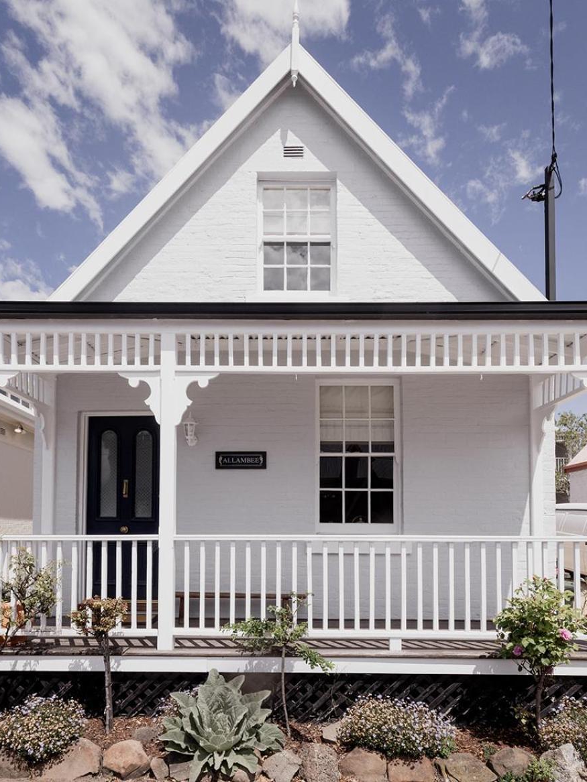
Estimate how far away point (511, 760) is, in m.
5.273
